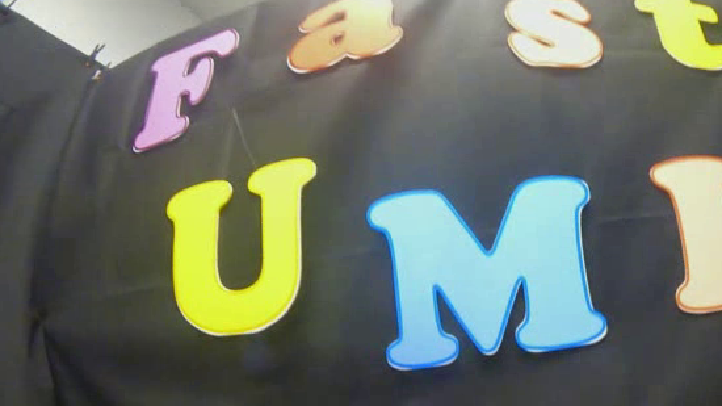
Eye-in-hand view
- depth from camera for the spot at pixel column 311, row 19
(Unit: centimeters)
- About 86.3 cm
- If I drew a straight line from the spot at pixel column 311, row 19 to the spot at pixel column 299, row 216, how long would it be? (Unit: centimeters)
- About 52.0 cm
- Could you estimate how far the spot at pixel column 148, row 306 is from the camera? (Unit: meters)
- About 0.717 m
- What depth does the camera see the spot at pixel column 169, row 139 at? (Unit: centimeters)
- About 82.7 cm
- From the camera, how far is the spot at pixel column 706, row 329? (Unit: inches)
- About 17.9 in
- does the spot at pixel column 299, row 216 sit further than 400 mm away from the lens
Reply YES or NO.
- YES
